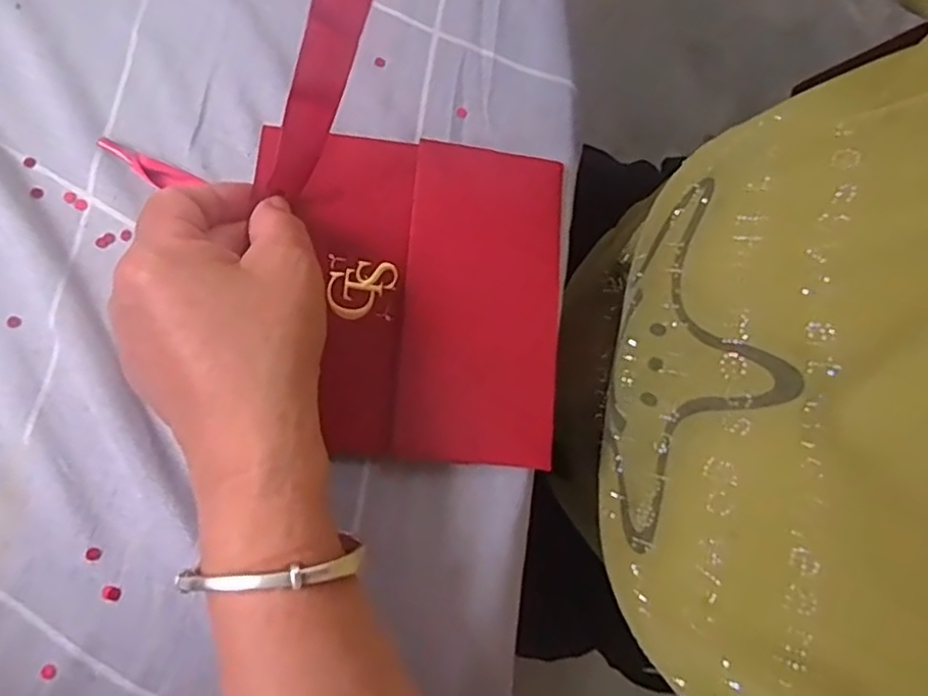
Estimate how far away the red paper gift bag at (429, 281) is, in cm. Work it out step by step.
Edge pixels: (425, 139), (425, 463)
Physical size ≈ 14.0 cm
Apparent size = 463 − 139 = 324 px
Focal length ≈ 670 px
Distance from the camera = focal length × physical size / apparent size = 670 × 14.0 / 324 = 29.0 cm
